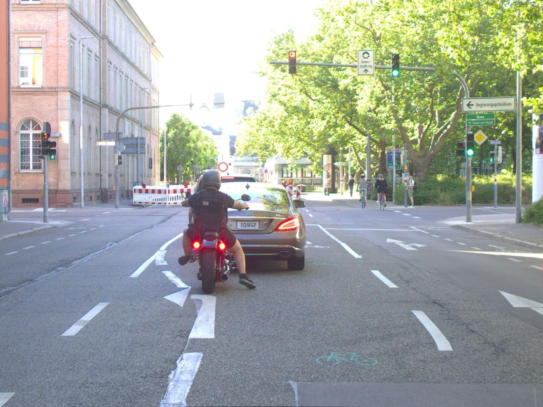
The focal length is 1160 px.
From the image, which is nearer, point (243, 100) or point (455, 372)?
point (455, 372)

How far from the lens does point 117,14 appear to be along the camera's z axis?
233ft

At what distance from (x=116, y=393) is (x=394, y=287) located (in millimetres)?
8718

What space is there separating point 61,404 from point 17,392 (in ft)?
2.09

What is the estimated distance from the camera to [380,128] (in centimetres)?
7936

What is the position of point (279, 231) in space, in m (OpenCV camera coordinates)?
(0.12, 0.43, 17.96)

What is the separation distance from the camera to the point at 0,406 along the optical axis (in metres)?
7.82

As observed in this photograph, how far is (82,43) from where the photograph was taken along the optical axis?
2395 inches

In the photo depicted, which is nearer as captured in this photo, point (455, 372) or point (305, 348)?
point (455, 372)

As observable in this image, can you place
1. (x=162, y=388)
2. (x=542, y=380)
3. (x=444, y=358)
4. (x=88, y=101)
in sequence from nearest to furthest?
(x=162, y=388), (x=542, y=380), (x=444, y=358), (x=88, y=101)

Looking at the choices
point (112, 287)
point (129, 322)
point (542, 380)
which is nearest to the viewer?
point (542, 380)

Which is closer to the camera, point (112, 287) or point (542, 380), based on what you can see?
point (542, 380)

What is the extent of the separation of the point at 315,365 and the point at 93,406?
2426 mm

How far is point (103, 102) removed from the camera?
67.2 m

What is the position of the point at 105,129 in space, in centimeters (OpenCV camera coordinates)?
(-980, -437, 6846)

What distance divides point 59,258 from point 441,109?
47667 millimetres

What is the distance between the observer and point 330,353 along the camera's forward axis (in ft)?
33.5

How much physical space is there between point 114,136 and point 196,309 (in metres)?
58.6

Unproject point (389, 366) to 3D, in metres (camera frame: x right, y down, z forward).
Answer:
(0.97, 1.33, 9.59)

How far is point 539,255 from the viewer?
963 inches

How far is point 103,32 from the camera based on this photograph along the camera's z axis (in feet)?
221

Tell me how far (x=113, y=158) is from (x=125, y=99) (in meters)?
5.72

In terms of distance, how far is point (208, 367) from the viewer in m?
9.40
